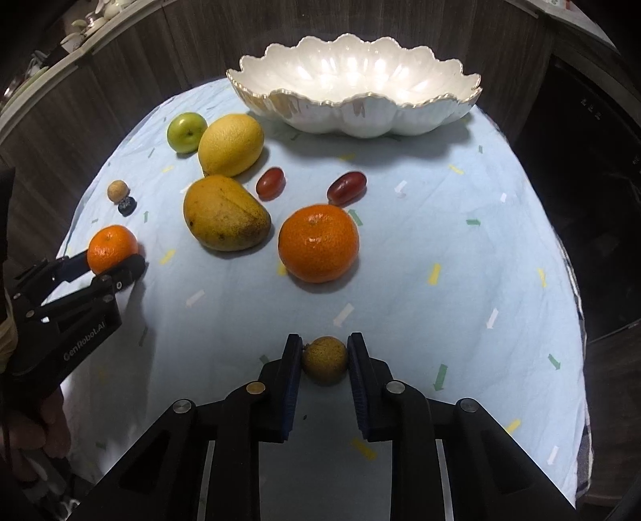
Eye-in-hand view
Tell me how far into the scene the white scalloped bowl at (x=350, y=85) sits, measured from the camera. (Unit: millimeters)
266 millimeters
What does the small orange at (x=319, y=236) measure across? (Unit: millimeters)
44 millimeters
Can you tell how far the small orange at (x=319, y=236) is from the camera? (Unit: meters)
0.125 meters
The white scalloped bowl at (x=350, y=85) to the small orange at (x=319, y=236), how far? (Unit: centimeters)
28.3 centimeters
